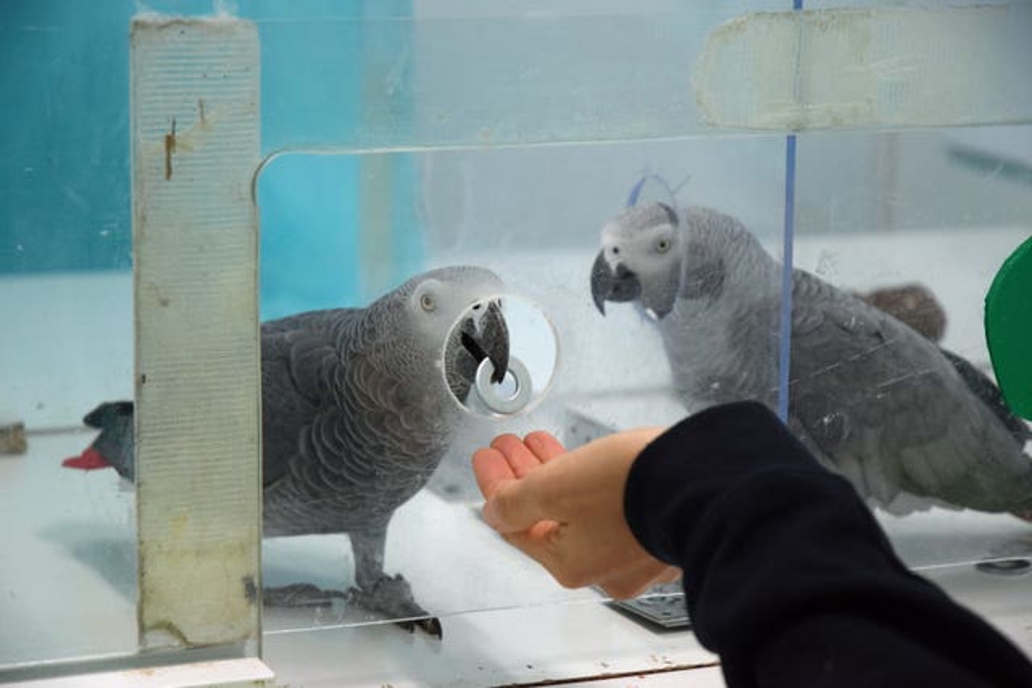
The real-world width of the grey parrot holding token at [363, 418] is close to 4.4 in.
